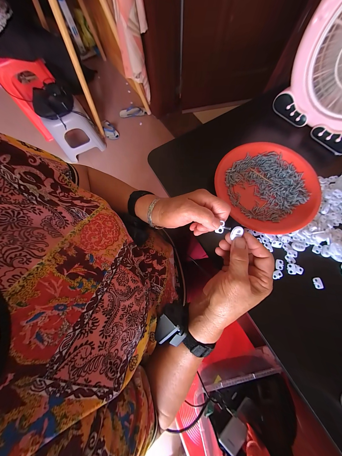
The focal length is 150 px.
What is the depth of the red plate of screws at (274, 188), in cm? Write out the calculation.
Endpoints: (214, 186), (320, 186)
True size ~ 21.4 cm
Apparent size = 320 - 214 = 106 px
Distance from the camera = focal length * true size / apparent size = 150 * 21.4 / 106 = 30.3 cm
